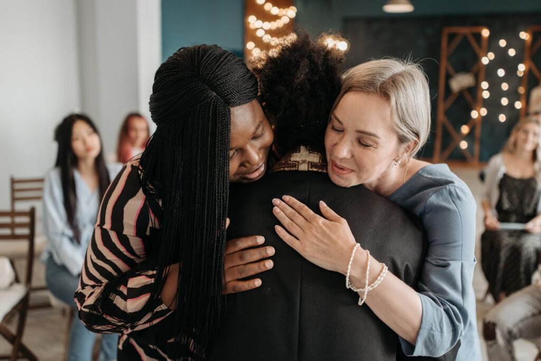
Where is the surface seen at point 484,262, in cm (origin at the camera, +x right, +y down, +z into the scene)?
(160, 61, 382)

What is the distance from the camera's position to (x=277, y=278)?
0.97 metres

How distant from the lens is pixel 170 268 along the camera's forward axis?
1.12m

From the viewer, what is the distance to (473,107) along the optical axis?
29.2 ft

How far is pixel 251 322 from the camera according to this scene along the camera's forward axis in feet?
3.21

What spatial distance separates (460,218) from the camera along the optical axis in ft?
3.60

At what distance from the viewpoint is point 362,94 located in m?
1.05

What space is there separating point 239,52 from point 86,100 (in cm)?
218

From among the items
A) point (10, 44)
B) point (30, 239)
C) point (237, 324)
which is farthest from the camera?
point (10, 44)

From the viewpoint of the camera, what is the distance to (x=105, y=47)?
483 centimetres

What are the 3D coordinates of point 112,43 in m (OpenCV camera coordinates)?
(-1.49, -1.30, 4.80)

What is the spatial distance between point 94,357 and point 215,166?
8.06 ft

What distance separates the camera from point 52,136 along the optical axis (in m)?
4.87

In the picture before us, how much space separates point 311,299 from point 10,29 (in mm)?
4421

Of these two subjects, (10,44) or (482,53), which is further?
(482,53)

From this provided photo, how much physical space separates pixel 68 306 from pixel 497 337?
7.50 feet

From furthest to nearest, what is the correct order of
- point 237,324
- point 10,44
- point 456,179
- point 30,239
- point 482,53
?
point 482,53 → point 10,44 → point 30,239 → point 456,179 → point 237,324

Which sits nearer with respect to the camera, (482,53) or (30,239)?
(30,239)

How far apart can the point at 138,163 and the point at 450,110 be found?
28.3 feet

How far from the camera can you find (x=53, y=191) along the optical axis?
2.92 m

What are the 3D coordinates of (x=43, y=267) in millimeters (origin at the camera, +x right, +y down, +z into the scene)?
(-2057, 786, 4602)

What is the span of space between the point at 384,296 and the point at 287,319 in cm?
19

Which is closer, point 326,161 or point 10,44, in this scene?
point 326,161
